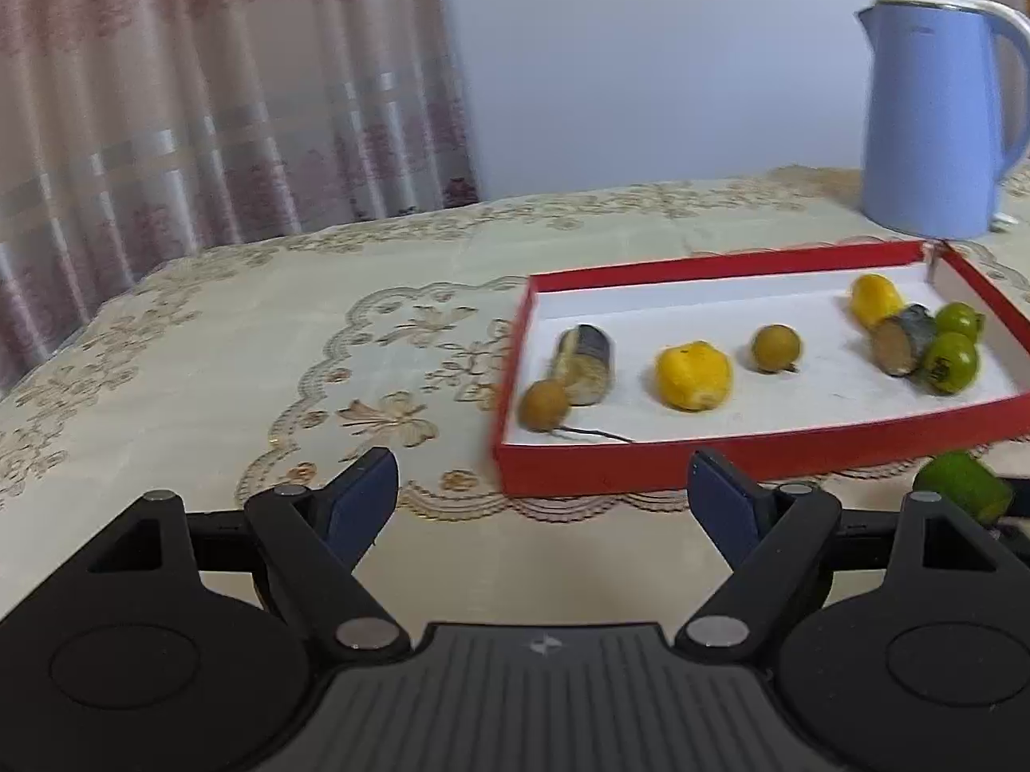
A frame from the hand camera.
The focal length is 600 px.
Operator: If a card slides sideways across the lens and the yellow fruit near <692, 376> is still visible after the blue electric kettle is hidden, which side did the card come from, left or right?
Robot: right
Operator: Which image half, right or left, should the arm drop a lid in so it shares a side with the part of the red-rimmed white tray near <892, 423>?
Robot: right
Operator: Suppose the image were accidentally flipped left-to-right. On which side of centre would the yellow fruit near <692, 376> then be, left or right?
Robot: left
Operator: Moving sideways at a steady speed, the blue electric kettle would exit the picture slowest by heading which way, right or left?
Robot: left
